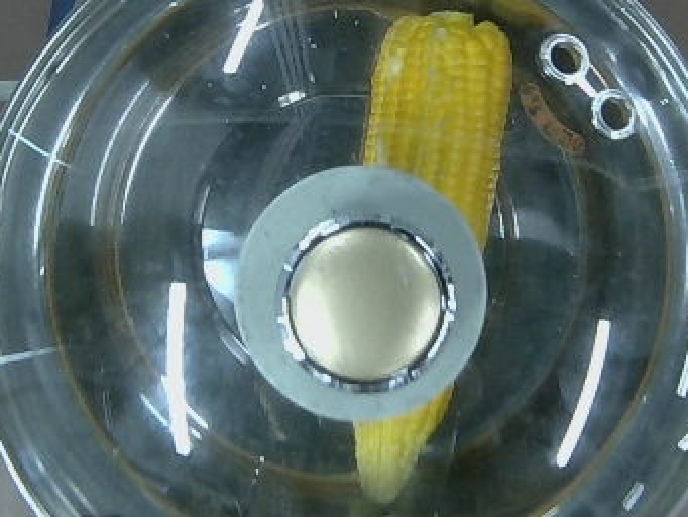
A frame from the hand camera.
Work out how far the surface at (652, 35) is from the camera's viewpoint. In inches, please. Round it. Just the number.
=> 11
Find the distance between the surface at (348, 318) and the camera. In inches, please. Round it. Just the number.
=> 9
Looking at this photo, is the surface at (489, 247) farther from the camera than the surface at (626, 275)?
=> yes
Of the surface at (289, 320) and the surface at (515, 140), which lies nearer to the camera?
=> surface at (289, 320)
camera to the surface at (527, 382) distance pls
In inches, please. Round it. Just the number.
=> 15
